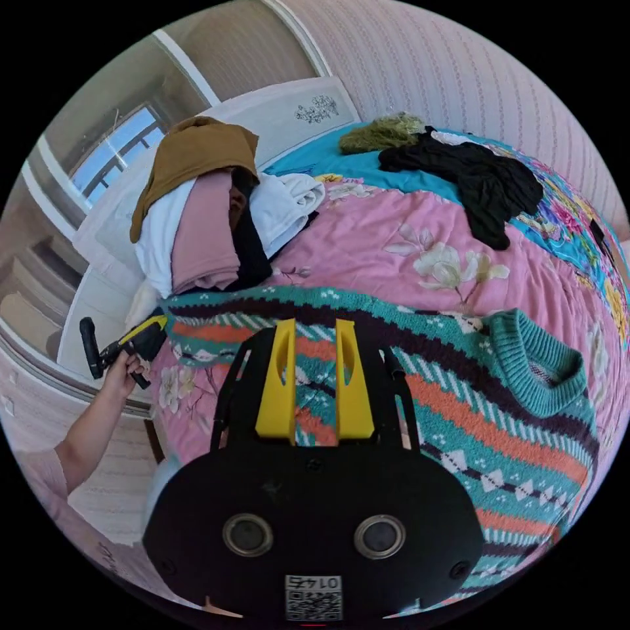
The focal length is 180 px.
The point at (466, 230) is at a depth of 10.3 inches.
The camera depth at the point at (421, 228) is 11.3 inches.
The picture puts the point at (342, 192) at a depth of 16.7 inches.
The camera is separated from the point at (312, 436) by 7.8 inches.
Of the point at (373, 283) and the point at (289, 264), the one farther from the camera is the point at (289, 264).
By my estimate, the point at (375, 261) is 11.6 inches from the camera.
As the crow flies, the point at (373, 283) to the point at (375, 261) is 1.8 inches.
